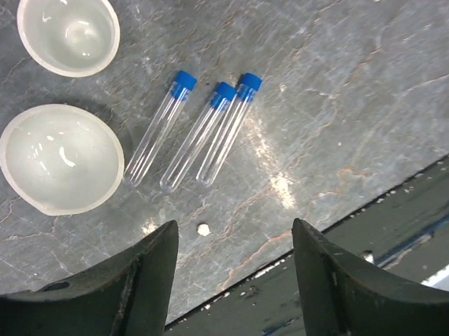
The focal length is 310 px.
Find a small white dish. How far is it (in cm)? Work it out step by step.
Location: (61, 156)
Edge pixels: (22, 196), (99, 119)
Size in pixels = √((99 - 22)² + (196 - 119)²) = 109 px
Real size ≈ 6.4 cm
Distance = focal length · real size / size in pixels = 310 · 6.4 / 109 = 18.2 cm
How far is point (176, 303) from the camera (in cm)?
24.9
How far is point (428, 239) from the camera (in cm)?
29.9
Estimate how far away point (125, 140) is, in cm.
20.5
